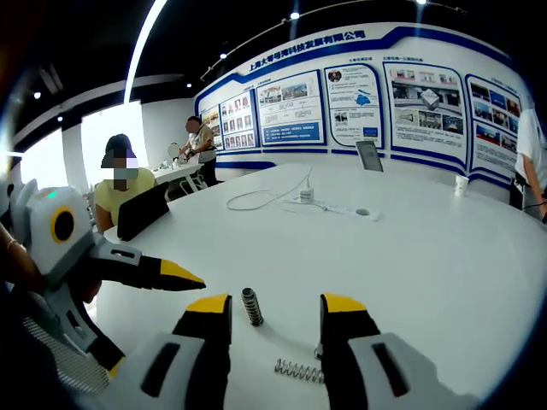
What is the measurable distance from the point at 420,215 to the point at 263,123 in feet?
9.366

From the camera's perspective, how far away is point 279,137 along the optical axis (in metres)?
2.653

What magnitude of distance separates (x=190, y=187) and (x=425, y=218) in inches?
92.35

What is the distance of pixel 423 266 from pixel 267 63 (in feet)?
10.390

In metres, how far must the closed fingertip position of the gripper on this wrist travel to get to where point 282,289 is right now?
0.118

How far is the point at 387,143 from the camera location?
1.644 metres

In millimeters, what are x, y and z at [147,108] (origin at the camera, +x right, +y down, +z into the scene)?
(-3263, -2590, 3105)

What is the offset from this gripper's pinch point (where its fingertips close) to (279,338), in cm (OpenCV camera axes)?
(0.0, 7.9, 3.7)

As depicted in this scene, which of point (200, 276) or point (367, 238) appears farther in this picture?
point (367, 238)

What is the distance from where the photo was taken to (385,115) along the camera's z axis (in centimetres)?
152.3

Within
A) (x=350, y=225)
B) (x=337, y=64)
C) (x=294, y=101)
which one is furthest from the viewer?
(x=294, y=101)

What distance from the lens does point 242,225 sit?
42.6 centimetres

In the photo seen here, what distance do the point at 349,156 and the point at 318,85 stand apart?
103.4 centimetres

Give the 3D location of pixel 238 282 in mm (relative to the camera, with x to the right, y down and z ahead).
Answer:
(-57, 108, 253)

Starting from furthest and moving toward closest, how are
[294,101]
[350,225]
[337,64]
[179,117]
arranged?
[179,117]
[294,101]
[337,64]
[350,225]

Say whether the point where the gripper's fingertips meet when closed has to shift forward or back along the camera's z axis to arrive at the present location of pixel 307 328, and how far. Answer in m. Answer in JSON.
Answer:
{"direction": "forward", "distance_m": 0.046}

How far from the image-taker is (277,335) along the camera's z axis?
167 millimetres

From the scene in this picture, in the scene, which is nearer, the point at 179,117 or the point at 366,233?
the point at 366,233

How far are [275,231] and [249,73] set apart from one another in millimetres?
3258

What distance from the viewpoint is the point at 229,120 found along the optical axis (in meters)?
3.268

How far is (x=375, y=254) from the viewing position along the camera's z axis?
27.5cm

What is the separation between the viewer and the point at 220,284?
0.251 meters

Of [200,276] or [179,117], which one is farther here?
[179,117]

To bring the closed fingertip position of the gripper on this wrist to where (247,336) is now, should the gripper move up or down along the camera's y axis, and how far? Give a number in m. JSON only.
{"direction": "down", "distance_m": 0.080}

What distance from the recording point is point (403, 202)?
0.466 meters

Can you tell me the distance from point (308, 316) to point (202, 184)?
2.467 metres

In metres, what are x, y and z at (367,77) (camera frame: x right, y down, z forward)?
(1.037, -1.537, 1.433)
